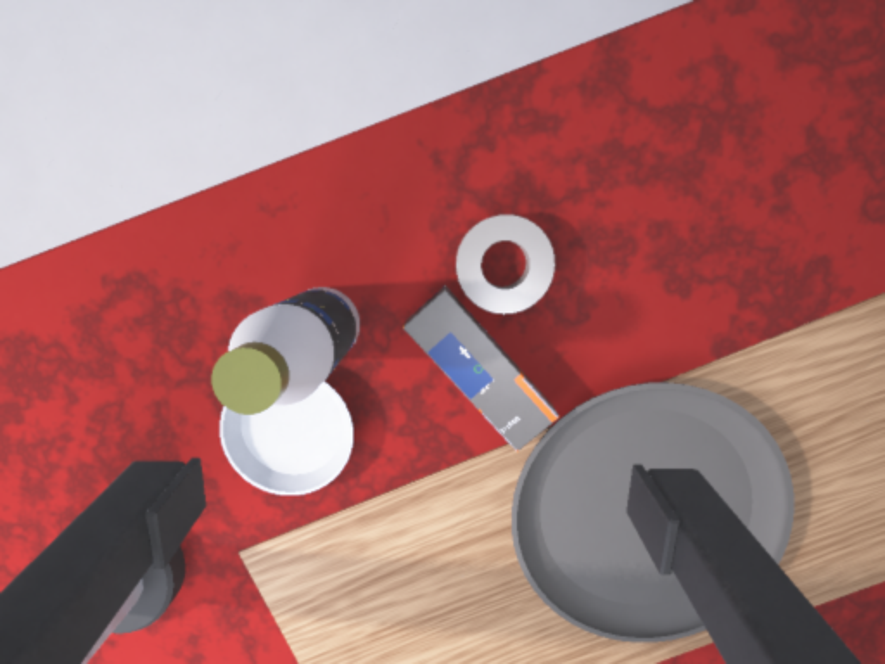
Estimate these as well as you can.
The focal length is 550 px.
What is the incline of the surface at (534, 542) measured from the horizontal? approximately 22 degrees
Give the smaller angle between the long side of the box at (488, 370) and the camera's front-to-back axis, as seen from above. approximately 45 degrees
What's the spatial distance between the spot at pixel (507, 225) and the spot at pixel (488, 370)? approximately 0.094 m
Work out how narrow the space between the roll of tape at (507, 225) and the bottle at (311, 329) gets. approximately 0.074 m
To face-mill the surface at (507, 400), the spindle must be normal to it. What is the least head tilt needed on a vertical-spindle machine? approximately 0 degrees
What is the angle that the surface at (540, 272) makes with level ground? approximately 1 degree
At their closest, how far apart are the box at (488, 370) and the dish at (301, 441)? approximately 0.066 m
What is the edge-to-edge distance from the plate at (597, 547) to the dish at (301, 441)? approximately 0.118 m
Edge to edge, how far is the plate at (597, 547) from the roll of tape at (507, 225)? approximately 0.078 m
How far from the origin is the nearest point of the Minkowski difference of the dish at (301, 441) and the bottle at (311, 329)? approximately 0.006 m
